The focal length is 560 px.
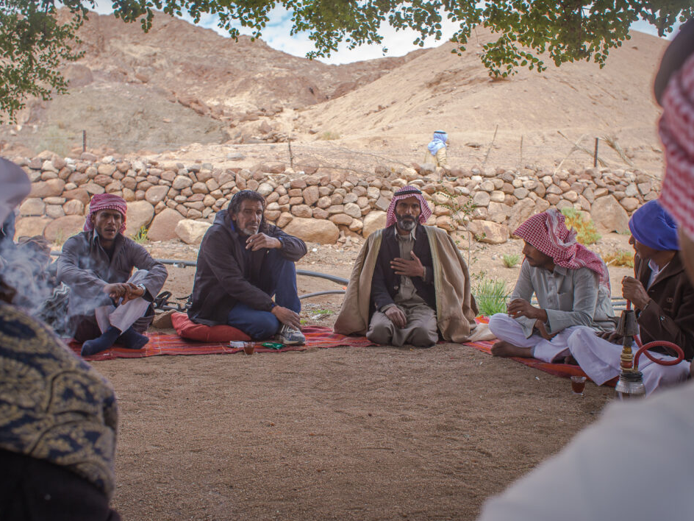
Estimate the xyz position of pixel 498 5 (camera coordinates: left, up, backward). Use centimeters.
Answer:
(-119, 199, -439)

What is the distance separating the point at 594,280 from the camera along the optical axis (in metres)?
4.47

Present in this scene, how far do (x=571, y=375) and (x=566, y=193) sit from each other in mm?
10649

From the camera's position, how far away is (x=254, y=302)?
5.39 metres

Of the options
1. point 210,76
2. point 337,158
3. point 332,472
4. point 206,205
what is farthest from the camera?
point 210,76

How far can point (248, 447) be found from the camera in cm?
288

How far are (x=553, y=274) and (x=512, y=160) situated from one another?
1490 centimetres

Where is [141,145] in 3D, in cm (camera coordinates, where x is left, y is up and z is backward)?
(954, 535, -2655)

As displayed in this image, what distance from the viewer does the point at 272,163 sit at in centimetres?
1362

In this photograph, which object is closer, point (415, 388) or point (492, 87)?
point (415, 388)

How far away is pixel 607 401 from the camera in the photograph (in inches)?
144

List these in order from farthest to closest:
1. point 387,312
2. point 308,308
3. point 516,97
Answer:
point 516,97 → point 308,308 → point 387,312

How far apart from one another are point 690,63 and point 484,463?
2.36 m

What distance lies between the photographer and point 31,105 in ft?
95.2

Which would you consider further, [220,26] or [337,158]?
[337,158]

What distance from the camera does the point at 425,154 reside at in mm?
18218

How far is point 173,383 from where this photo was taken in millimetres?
4064

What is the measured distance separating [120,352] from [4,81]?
17.1 feet

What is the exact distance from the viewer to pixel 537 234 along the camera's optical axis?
14.8 feet

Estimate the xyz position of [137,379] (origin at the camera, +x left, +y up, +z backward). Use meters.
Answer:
(1.52, -0.87, -4.15)

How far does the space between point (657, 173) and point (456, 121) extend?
865 cm

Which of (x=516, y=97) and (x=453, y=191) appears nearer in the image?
(x=453, y=191)

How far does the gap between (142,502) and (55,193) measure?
1150 centimetres
